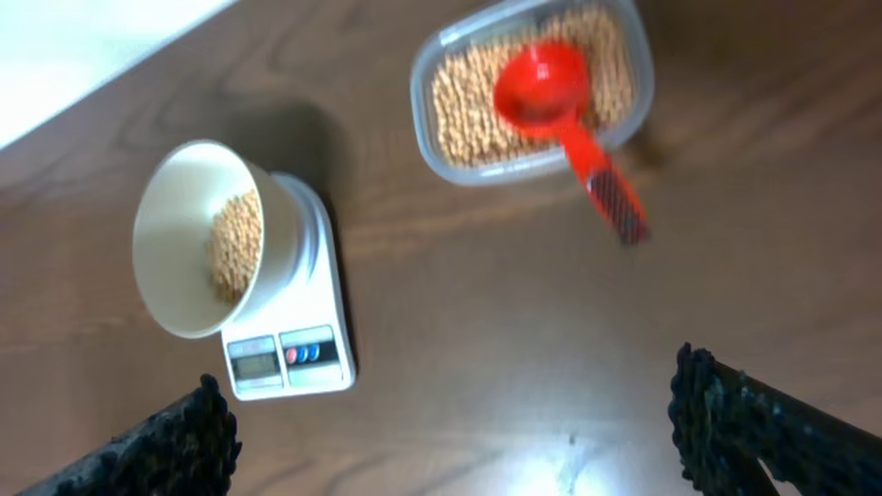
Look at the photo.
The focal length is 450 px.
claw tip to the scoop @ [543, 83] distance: 27cm
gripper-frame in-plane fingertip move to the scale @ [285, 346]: 15cm left, then 20cm down
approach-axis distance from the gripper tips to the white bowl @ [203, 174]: 34cm
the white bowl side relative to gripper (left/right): left
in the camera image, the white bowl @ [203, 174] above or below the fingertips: above
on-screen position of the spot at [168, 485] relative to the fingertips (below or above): below
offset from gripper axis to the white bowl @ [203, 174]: 22cm left, then 4cm down
